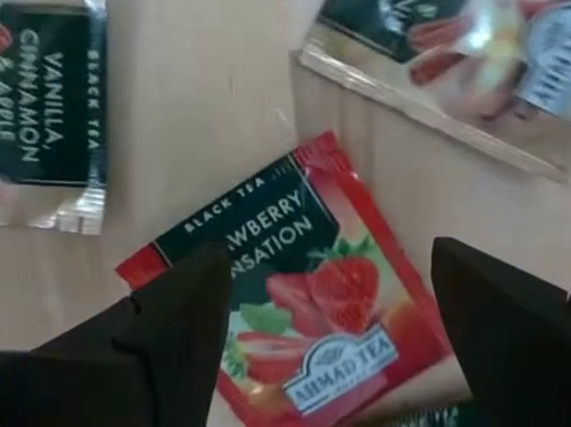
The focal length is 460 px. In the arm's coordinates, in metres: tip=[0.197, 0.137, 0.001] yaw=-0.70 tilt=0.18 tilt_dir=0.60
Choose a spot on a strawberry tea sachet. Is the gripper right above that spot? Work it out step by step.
Strawberry tea sachet: at (309, 292)
Going straight down, the gripper lands at: (326, 236)
Error right in the image ≈ -0.004 m
Error up in the image ≈ -0.017 m
Image right, in the arm's axes = (cos(yaw), sin(yaw)) = (cos(-0.70), sin(-0.70)) = (0.765, -0.644)
Image up, in the arm's axes = (-sin(yaw), cos(yaw)) = (0.644, 0.765)
Move = error right · image right + error up · image up = -0.004 · (0.765, -0.644) + (-0.017) · (0.644, 0.765) = (-0.014, -0.010) m
Target = tip + move = (0.197, 0.137) + (-0.014, -0.010) = (0.183, 0.127) m
Distance to move = √((-0.014)² + (-0.010)²) = 0.017 m
Lined up (within 0.02 m)? 0.017 < 0.02, so yes
